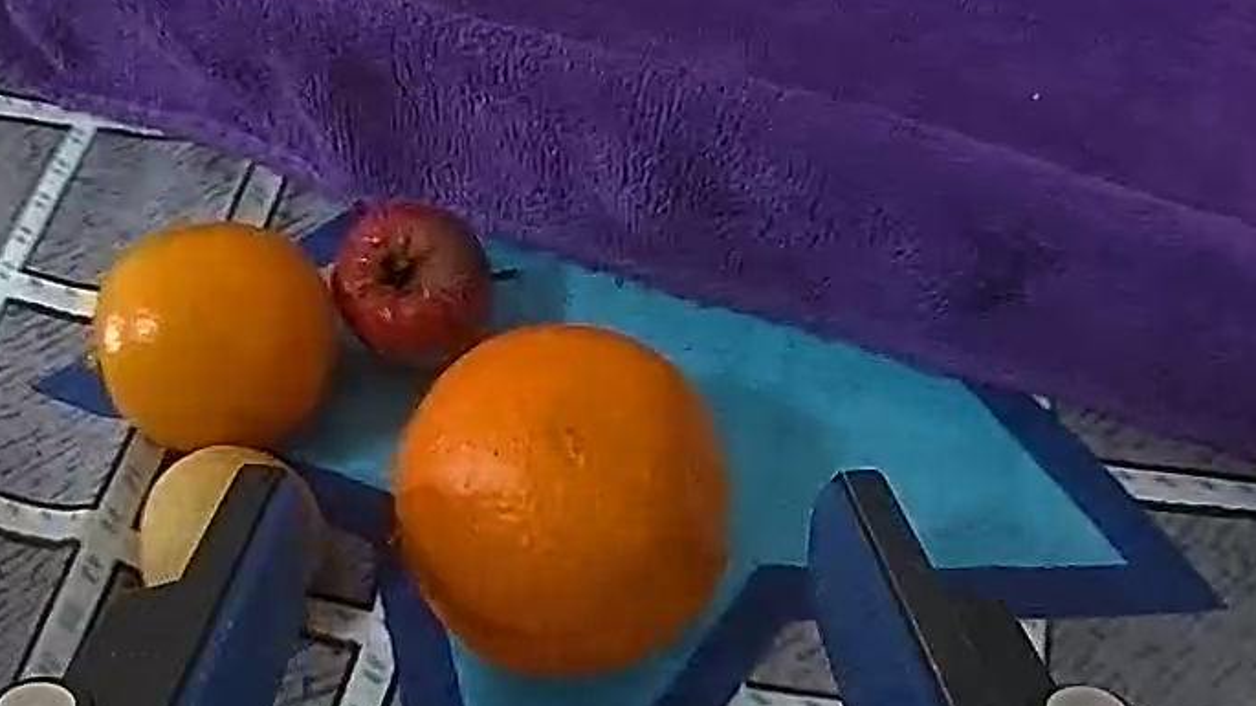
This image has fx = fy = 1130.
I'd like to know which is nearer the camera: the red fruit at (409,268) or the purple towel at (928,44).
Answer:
red fruit
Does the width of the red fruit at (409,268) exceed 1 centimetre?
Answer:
Yes.
